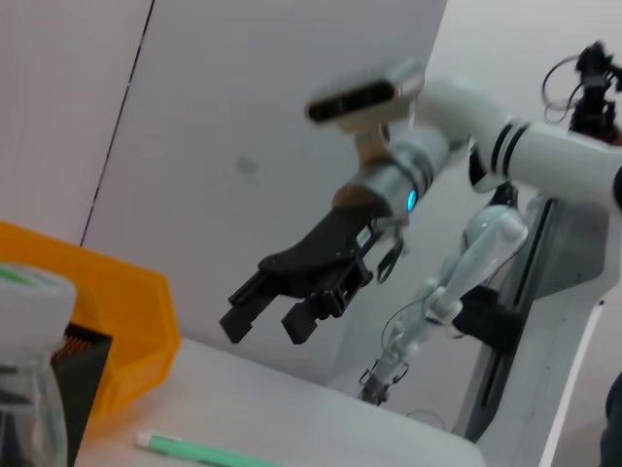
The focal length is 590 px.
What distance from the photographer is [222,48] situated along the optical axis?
0.861m

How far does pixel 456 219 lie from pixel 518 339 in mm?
711

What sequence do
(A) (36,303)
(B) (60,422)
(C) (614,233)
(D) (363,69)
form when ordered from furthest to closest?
(C) (614,233) → (D) (363,69) → (B) (60,422) → (A) (36,303)

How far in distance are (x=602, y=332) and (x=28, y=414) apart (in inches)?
123.37

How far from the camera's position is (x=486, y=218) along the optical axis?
2094 mm

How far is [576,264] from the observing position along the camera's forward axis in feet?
6.389

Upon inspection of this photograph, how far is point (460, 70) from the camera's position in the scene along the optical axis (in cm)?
256.1

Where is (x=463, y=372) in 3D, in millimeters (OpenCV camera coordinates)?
(699, 599, 2623)

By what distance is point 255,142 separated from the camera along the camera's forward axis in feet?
2.799

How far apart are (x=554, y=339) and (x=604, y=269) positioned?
0.273m

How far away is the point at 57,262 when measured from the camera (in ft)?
1.892

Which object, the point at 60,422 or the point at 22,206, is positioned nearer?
the point at 60,422

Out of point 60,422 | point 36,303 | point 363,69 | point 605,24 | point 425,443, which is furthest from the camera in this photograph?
point 605,24

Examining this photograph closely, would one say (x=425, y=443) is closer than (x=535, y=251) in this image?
Yes

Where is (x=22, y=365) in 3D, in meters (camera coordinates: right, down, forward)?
(-0.082, 0.038, 0.174)

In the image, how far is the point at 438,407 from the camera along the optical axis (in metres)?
2.640

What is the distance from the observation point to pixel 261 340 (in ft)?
2.805

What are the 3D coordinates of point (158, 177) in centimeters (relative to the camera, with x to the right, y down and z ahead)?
(-21.5, -8.7, 87.7)

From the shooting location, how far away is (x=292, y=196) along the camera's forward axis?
846mm

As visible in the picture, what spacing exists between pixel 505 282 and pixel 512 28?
3.724 ft

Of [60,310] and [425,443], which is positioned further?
[425,443]

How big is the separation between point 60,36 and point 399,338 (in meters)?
1.587

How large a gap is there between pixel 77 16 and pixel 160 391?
45.1 centimetres
